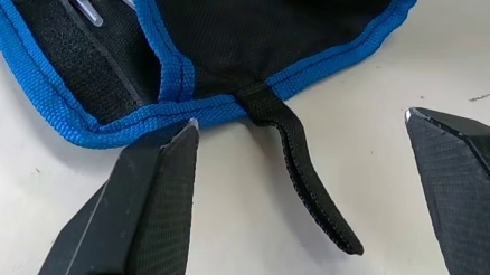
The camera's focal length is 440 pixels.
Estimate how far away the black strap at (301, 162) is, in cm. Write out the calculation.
Actual size: about 6.4 cm
Endpoints: (252, 86), (361, 254)
Size in the image = sqrt((361 - 252)^2 + (254 - 86)^2) = 200 px
Distance = focal length * actual size / size in the image = 440 * 6.4 / 200 = 14.1 cm
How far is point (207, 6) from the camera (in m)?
0.17
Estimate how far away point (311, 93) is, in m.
0.16
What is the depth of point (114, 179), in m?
0.07
